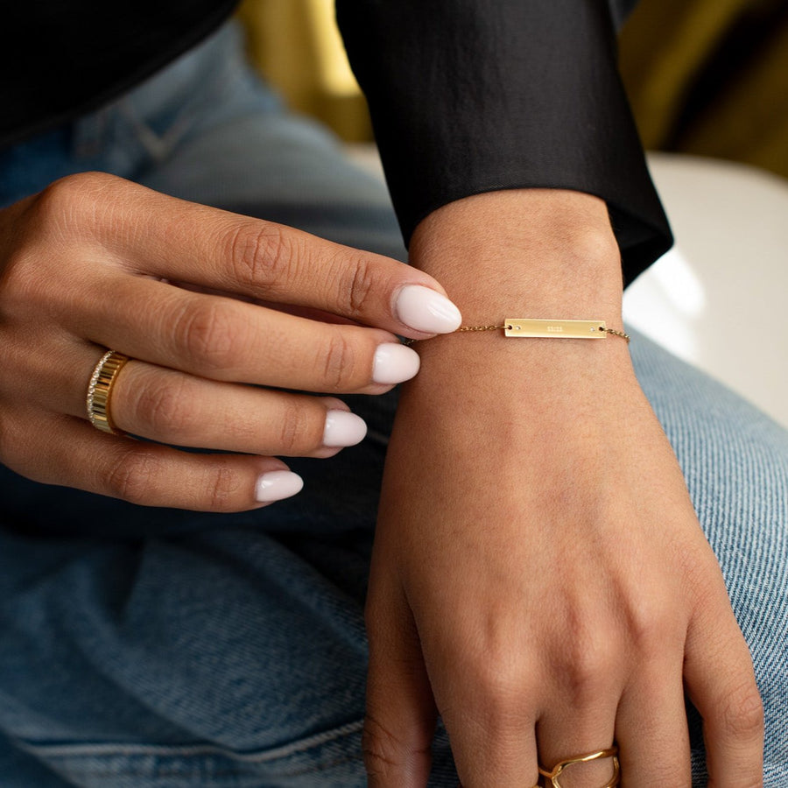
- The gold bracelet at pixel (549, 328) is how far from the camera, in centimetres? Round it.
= 28
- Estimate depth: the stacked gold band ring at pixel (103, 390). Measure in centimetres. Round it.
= 26
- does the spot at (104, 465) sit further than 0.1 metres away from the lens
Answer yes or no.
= Yes
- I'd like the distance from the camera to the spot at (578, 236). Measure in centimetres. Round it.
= 29
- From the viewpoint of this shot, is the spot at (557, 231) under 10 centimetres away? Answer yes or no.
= No
